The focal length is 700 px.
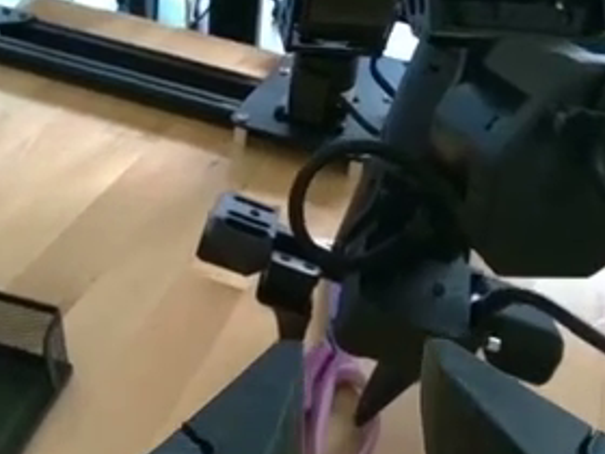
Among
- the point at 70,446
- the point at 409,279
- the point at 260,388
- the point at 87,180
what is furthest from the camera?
the point at 87,180

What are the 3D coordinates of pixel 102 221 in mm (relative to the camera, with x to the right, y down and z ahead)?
(-149, -4, 516)

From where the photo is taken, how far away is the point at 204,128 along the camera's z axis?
0.640 meters

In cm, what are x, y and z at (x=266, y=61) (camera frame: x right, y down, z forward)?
(-3.9, -17.6, 75.4)

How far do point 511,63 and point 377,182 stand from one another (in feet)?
0.285

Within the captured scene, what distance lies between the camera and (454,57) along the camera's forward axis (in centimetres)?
29.2

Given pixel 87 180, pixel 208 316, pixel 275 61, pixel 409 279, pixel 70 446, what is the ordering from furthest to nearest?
pixel 275 61, pixel 87 180, pixel 208 316, pixel 70 446, pixel 409 279

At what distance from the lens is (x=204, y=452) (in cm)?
6.8

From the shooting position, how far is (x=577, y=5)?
29.9 cm

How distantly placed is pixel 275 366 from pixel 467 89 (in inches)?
8.35

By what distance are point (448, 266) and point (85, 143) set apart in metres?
0.386

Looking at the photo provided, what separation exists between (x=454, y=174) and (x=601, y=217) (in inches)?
2.22

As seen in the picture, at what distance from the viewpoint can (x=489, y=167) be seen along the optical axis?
24.9 cm

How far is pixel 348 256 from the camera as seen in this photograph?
330 millimetres

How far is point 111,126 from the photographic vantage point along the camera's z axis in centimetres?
62.2

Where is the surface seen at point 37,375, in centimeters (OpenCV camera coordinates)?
(-15.2, 8.5, 39.4)

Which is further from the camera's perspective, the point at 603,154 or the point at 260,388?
the point at 603,154

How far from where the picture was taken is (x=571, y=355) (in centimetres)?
47.8

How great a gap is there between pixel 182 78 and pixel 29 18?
0.607 feet

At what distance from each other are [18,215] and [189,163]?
14.7cm

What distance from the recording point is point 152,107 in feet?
2.155

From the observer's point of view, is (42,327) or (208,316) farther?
(208,316)

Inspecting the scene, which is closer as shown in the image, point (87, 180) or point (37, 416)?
point (37, 416)
